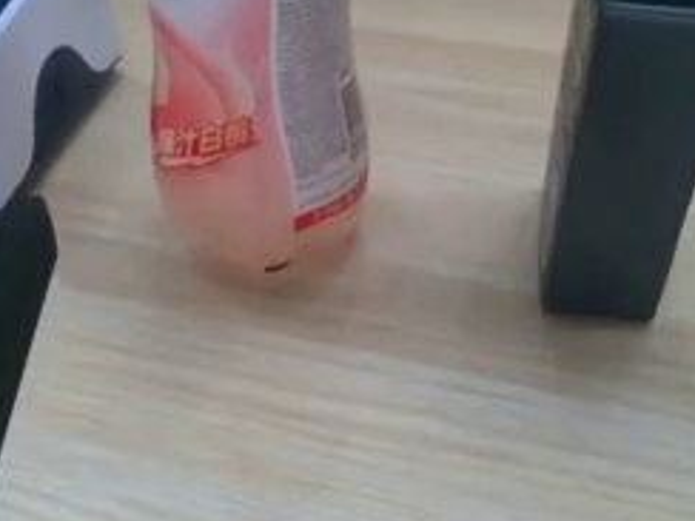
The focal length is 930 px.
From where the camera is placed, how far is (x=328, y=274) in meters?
0.299

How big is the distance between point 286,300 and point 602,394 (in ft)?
0.326

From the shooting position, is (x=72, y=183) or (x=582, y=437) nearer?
(x=582, y=437)

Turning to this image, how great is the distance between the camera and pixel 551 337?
11.04 inches

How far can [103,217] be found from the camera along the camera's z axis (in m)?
0.319

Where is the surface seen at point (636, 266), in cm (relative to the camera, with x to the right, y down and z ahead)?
(8.4, 0.2, 26.7)

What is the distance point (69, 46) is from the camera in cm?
33.9

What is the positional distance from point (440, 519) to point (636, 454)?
59mm

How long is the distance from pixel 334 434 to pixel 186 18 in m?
0.118

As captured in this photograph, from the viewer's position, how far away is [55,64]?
32.9 centimetres

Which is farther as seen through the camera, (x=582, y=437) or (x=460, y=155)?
(x=460, y=155)

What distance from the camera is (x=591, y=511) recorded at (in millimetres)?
241

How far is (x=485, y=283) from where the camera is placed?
297 millimetres

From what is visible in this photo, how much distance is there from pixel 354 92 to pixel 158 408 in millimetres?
107

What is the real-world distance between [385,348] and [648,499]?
0.277 ft

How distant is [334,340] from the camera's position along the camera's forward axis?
28.1 centimetres

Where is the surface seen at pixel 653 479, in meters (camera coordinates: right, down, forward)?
(0.082, 0.059, 0.248)

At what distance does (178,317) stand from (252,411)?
43 millimetres

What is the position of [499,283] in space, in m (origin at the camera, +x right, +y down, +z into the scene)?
(0.049, 0.007, 0.296)

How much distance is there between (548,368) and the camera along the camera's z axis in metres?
0.273
